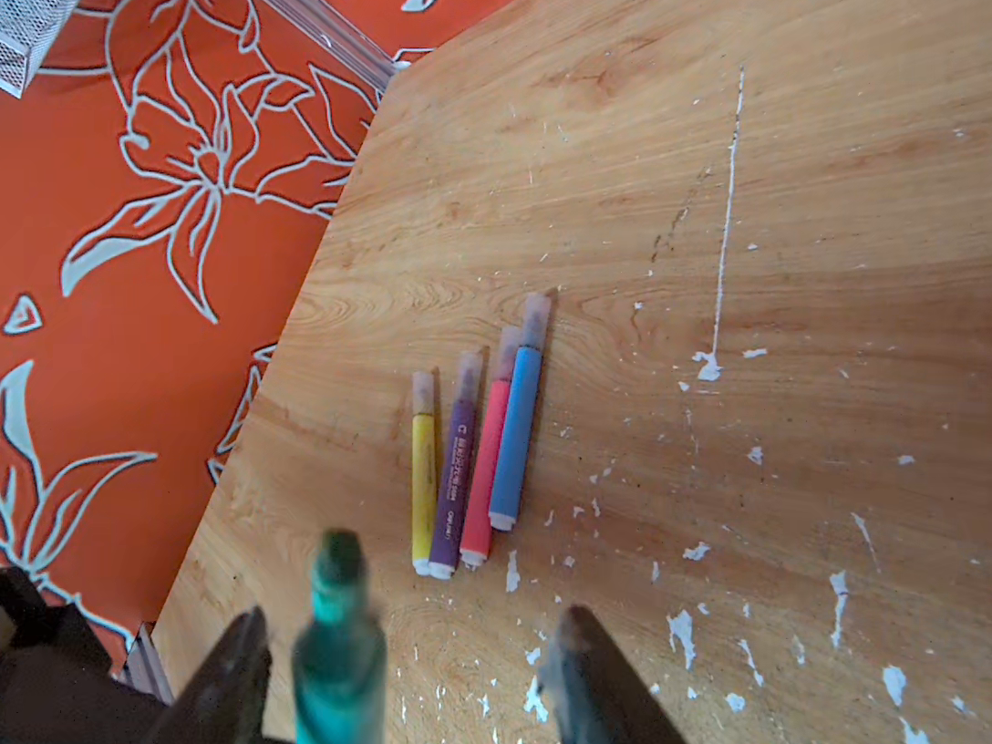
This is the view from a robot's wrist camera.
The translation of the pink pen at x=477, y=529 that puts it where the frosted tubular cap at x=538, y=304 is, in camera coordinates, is 4.4 cm to the right, 11.5 cm up and 4.9 cm forward.
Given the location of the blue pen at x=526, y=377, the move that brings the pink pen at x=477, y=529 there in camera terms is 3.2 cm to the right, 7.5 cm up and 2.6 cm forward.
